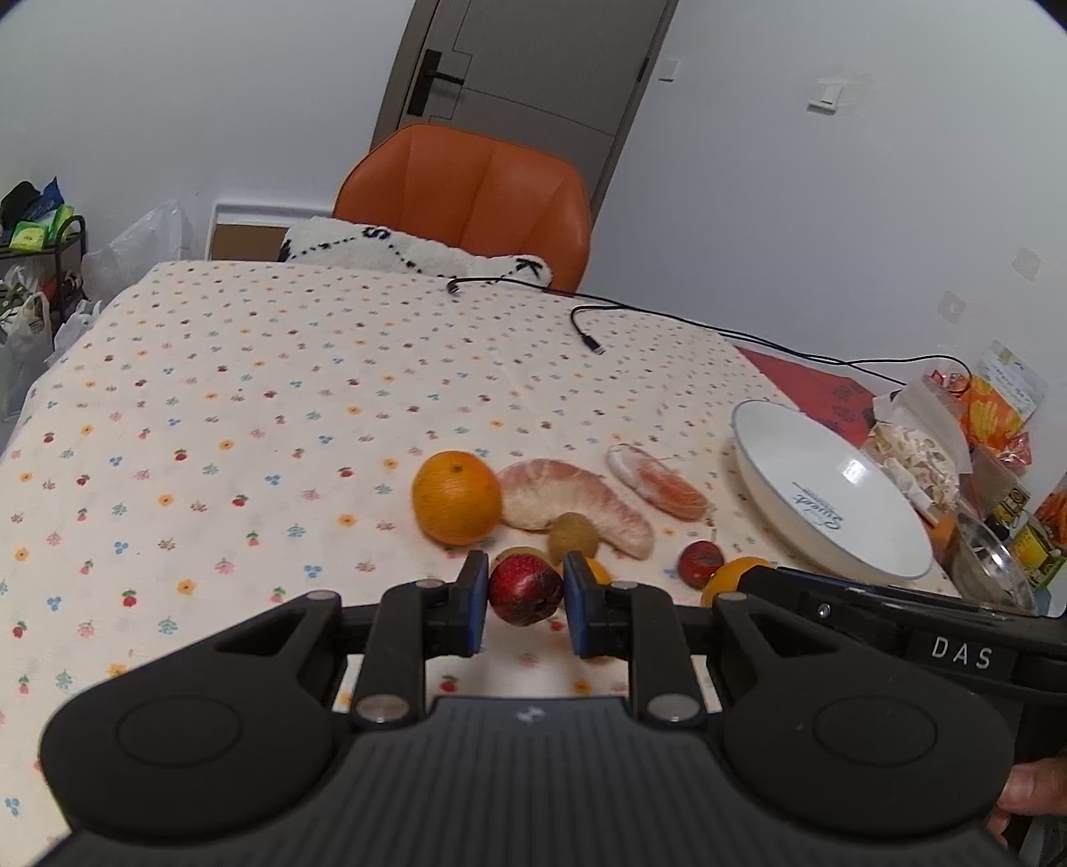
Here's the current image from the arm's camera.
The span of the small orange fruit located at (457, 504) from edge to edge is 4 cm.
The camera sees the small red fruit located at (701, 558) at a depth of 24 cm.
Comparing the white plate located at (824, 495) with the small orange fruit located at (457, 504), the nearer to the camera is the small orange fruit.
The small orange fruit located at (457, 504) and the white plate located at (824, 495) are 33 cm apart.
